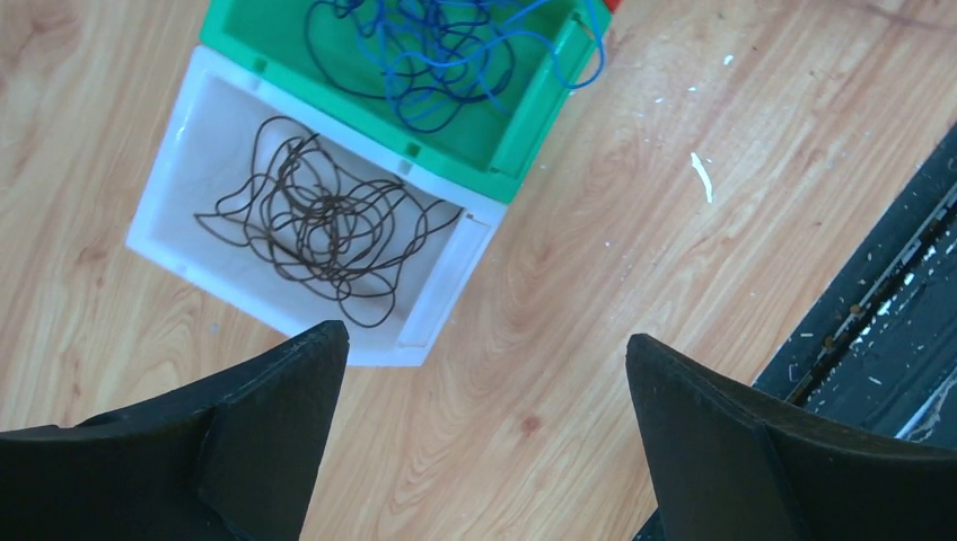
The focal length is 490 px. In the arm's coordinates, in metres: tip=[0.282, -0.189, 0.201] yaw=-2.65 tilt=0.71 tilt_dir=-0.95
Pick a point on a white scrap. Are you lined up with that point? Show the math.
White scrap: pixel (695, 160)
Spot straight below the gripper: (518, 257)
Error right in the picture ≈ 0.113 m
Error up in the picture ≈ 0.067 m
Picture right, in the arm's axes = (cos(yaw), sin(yaw)) = (cos(-2.65), sin(-2.65)) = (-0.882, -0.472)
Picture up, in the arm's axes = (-sin(yaw), cos(yaw)) = (0.472, -0.882)
Move = error right × picture right + error up × picture up = 0.113 × (-0.882, -0.472) + 0.067 × (0.472, -0.882) = (-0.068, -0.112) m
Goal = tip + move = (0.282, -0.189) + (-0.068, -0.112) = (0.214, -0.301) m
Length of the move = √((-0.068)² + (-0.112)²) = 0.131 m
Lined up (within 0.02 m)? 0.131 ≥ 0.02, so no
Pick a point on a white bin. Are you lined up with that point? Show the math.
White bin: pixel (227, 100)
Spot straight below the gripper: (518, 257)
Error right in the picture ≈ -0.158 m
Error up in the picture ≈ 0.091 m
Picture right, in the arm's axes = (cos(yaw), sin(yaw)) = (cos(-2.65), sin(-2.65)) = (-0.882, -0.472)
Picture up, in the arm's axes = (-sin(yaw), cos(yaw)) = (0.472, -0.882)
Move = error right × picture right + error up × picture up = -0.158 × (-0.882, -0.472) + 0.091 × (0.472, -0.882) = (0.182, -0.006) m
Goal = tip + move = (0.282, -0.189) + (0.182, -0.006) = (0.464, -0.195) m
Length of the move = √(0.182² + (-0.006)²) = 0.182 m
Lined up (within 0.02 m)? 0.182 ≥ 0.02, so no
